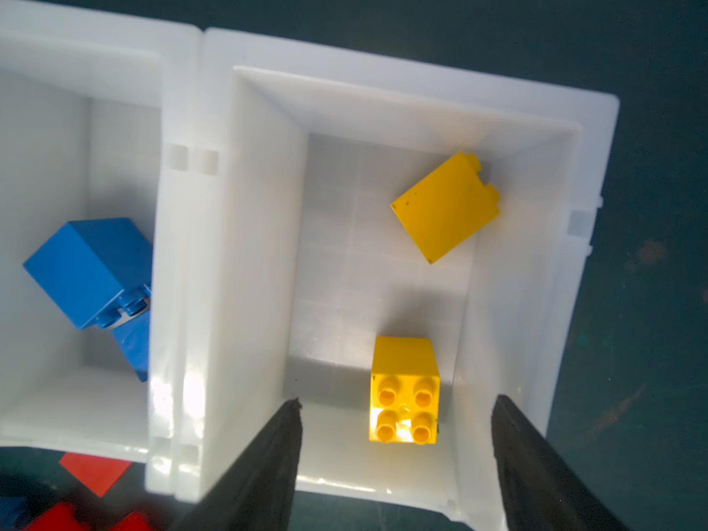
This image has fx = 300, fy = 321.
> Calculate the gripper-frame translation, excluding approach, that aligns the gripper with the yellow lego at (448, 205).
1) left 0.028 m, down 0.043 m 2) right 0.028 m, down 0.043 m 3) left 0.028 m, up 0.043 m 4) right 0.028 m, up 0.043 m
4)
> Give the lateral move that would center the gripper on the blue lego at (91, 266).
1) left 0.137 m 2) right 0.137 m
1)
> camera image wise should i go up or down to be aiming at the blue lego at (91, 266)
1) down 2) up
2)
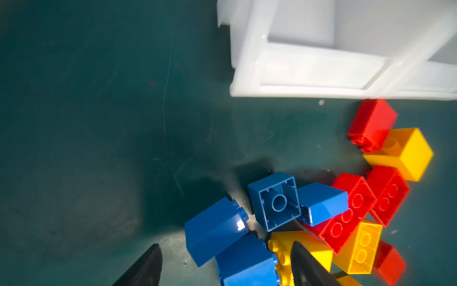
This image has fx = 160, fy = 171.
> Calculate the gripper-frame translation, excluding approach, that aligns the gripper with the blue lego at (273, 196).
1) right 0.038 m, up 0.005 m 2) left 0.038 m, up 0.005 m
1)
> Give the lateral move that would center the gripper on the red lego at (375, 118).
1) right 0.143 m 2) left 0.143 m
1)
> camera image wise should i go up or down to be aiming at the yellow lego at (405, 153)
1) down 2) up
2)
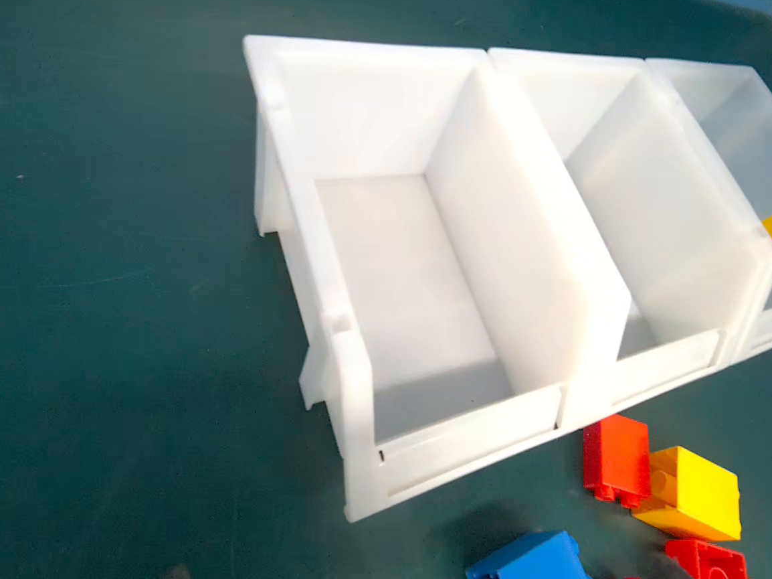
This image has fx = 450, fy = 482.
> Give the lateral move that would center the gripper on the red lego at (617, 439).
1) left 0.110 m 2) right 0.110 m
2)
